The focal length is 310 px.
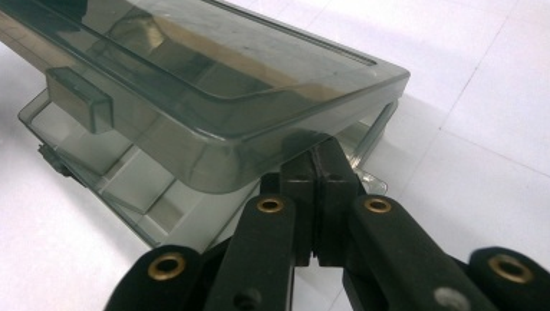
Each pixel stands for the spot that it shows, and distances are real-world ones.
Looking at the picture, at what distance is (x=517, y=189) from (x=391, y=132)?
0.07m

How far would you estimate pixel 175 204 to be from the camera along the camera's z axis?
0.640ft

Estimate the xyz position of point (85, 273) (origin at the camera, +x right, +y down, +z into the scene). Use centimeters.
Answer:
(-11.3, 7.0, 18.8)

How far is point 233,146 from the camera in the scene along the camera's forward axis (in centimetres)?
7.3

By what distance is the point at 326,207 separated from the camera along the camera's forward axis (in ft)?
0.26

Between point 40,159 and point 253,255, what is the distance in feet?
0.81

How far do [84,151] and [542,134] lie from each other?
0.27 m

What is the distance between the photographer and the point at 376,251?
6.0 cm

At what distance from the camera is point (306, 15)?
0.805 ft

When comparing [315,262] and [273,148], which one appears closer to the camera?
[273,148]

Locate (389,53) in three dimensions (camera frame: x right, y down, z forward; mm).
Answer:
(80, -71, 213)

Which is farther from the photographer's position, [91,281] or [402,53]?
[402,53]

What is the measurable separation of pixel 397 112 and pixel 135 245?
0.18 metres

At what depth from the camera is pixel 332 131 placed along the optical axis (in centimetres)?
11.1

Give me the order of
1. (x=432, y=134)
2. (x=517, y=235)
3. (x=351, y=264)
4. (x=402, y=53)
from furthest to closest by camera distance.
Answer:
(x=402, y=53), (x=432, y=134), (x=517, y=235), (x=351, y=264)

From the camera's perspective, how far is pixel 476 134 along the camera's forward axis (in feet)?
0.58

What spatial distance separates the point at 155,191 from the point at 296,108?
13.3 cm

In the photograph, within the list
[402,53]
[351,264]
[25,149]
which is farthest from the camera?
[25,149]

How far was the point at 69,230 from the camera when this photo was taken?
0.20 meters

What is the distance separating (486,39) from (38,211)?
32.3cm

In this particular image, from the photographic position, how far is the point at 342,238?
0.262 feet

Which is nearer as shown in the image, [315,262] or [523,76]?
[315,262]

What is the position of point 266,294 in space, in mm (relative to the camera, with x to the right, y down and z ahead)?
(-1, 22, 50)
